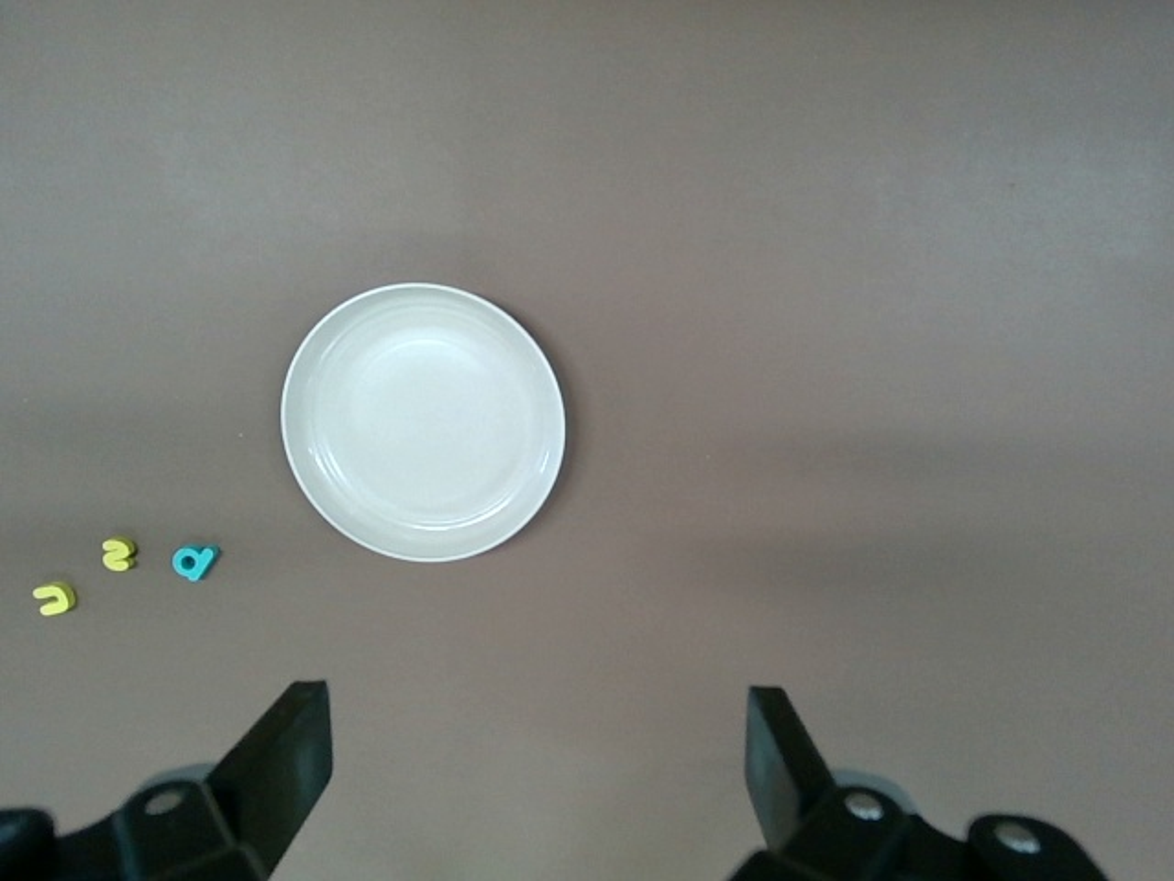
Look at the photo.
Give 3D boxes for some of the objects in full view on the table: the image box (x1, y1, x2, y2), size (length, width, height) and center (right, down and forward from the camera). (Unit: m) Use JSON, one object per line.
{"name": "white plate", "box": [281, 284, 565, 562], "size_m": [0.194, 0.193, 0.020], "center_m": [-0.115, -0.010, 0.510]}

